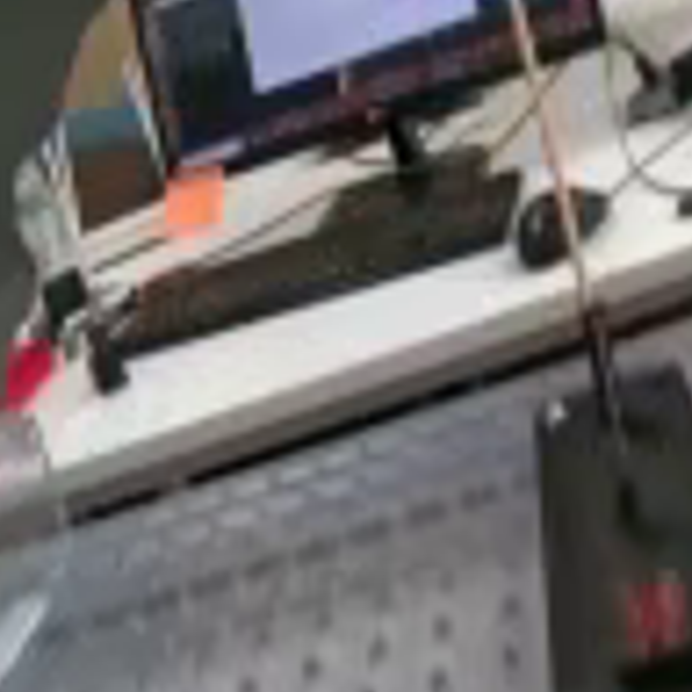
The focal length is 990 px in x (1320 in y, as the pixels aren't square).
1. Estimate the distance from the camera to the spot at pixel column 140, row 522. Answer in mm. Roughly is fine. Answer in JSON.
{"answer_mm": 534}
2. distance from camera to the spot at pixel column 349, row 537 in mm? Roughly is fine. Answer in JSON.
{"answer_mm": 440}
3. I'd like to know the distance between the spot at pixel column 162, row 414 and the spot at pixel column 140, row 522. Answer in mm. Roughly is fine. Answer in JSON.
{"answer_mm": 340}
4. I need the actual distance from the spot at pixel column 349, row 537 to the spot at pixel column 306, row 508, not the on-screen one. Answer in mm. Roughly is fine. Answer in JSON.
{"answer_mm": 41}
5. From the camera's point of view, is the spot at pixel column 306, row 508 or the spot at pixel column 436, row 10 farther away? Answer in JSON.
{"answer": "spot at pixel column 436, row 10"}
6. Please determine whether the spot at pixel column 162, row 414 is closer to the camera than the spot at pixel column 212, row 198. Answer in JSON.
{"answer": true}
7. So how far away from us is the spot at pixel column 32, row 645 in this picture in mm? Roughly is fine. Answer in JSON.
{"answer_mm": 476}
